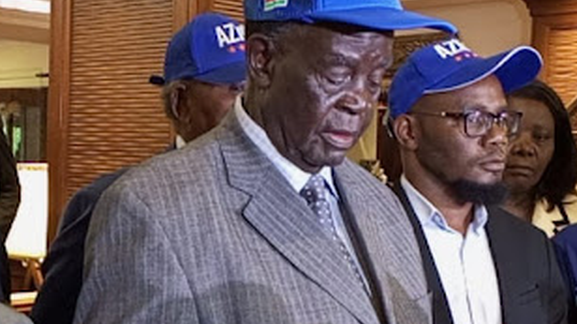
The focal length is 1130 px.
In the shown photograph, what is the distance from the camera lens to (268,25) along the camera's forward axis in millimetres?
1690

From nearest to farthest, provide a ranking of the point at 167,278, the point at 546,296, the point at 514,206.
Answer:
the point at 167,278 < the point at 546,296 < the point at 514,206

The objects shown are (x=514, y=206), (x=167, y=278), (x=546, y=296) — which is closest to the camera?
(x=167, y=278)

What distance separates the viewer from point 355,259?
1.72 m

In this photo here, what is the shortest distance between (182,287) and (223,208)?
5.6 inches

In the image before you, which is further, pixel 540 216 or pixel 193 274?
pixel 540 216

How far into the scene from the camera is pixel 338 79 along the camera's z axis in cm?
164

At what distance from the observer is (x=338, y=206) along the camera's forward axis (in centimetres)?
178

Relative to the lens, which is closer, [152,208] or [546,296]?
[152,208]

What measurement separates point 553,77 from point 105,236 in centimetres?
722

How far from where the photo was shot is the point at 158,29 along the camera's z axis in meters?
5.09

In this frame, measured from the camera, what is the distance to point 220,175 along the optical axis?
5.26ft

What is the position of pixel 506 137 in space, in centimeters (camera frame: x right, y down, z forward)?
(48, -5, 259)

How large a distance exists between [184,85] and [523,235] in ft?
3.40

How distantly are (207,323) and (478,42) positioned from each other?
861 cm

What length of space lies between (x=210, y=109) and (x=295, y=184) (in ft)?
4.45

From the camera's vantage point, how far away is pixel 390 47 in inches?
67.1

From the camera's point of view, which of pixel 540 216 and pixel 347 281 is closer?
pixel 347 281

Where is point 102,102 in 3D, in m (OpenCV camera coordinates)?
(-0.89, -0.29, 5.36)

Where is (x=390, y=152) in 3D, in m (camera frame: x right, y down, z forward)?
(0.72, -0.06, 8.24)

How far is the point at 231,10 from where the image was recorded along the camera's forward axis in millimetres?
5127

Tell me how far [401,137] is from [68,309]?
928 millimetres

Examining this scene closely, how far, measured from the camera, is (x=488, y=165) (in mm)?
2510
